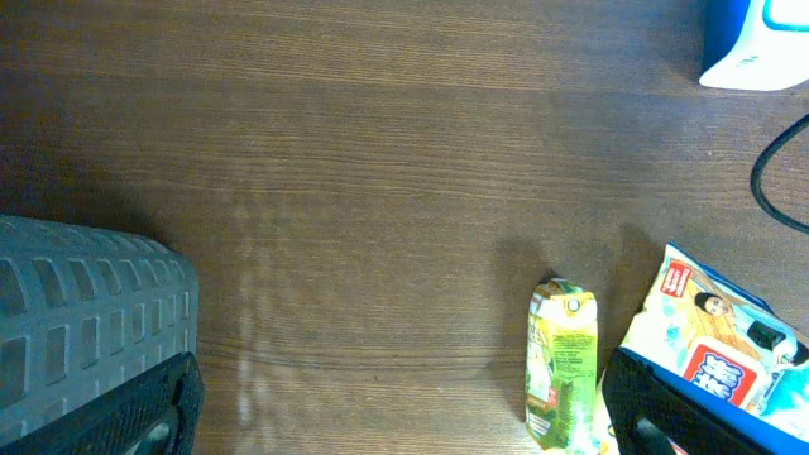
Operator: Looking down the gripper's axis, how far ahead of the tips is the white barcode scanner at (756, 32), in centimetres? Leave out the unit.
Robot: 29.6
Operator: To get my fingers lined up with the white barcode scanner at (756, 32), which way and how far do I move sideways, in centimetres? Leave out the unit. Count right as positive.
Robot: 28.4
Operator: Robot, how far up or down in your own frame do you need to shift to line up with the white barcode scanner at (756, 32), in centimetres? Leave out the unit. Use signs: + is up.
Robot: 7.0
